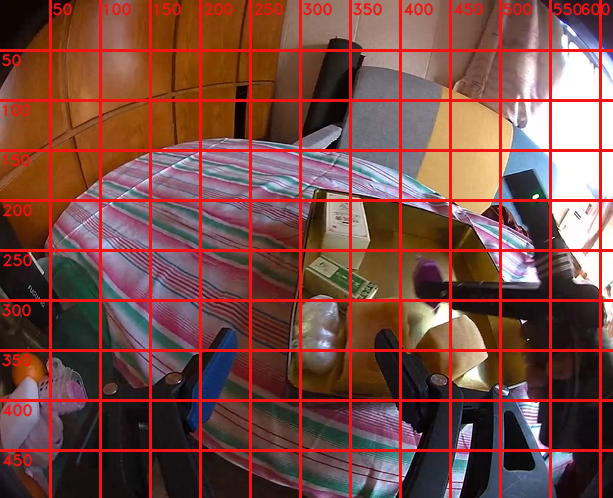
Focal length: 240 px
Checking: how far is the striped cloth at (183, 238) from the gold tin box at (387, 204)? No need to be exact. 30 centimeters
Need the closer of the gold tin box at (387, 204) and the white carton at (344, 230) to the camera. The white carton is closer.
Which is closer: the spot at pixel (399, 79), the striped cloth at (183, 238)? Should be the striped cloth at (183, 238).
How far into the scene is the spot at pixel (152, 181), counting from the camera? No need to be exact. Roughly 40 centimeters from the viewpoint.
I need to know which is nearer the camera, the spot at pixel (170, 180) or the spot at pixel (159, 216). It's the spot at pixel (159, 216).
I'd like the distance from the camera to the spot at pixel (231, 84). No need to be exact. Maybe 77 centimeters.
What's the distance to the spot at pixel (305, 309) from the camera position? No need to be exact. Roughly 20 centimeters.
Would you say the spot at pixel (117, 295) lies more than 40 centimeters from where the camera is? no
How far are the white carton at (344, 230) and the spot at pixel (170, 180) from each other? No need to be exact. Around 38 centimeters, point to point.
